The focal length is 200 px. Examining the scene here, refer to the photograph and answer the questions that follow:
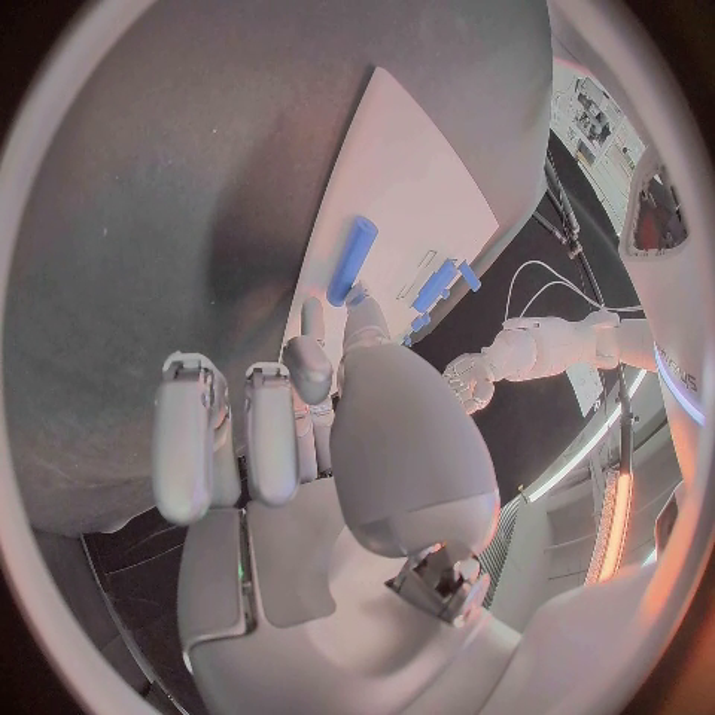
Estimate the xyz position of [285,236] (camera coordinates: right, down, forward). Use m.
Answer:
(-0.032, -0.048, 0.089)

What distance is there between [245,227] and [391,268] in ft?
0.42

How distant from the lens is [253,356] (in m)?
0.15

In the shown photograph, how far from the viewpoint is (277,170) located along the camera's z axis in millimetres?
62

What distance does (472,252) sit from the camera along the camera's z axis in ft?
0.95

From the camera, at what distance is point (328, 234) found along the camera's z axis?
0.10 meters

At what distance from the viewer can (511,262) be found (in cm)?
55.9

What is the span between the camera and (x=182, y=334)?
3.27 inches

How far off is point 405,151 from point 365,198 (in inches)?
1.23

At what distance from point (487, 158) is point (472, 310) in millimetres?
672

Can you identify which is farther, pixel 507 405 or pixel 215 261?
pixel 507 405

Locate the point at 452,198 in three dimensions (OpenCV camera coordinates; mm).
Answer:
(86, -107, 137)

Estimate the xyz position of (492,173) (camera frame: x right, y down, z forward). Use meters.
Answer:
(0.145, -0.151, 0.141)

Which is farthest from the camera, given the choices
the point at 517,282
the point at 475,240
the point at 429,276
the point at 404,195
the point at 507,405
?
the point at 507,405

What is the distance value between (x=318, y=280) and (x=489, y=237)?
1.165 ft

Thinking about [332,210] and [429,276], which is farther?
[429,276]

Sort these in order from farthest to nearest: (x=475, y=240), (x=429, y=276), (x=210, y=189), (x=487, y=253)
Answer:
(x=487, y=253), (x=475, y=240), (x=429, y=276), (x=210, y=189)

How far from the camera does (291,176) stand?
2.66 inches

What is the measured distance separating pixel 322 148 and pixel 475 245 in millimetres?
308

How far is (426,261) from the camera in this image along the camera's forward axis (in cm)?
17.4

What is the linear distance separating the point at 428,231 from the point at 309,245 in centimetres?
11.3

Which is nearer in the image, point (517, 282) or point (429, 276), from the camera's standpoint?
point (429, 276)

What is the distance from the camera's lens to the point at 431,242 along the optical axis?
17.2cm
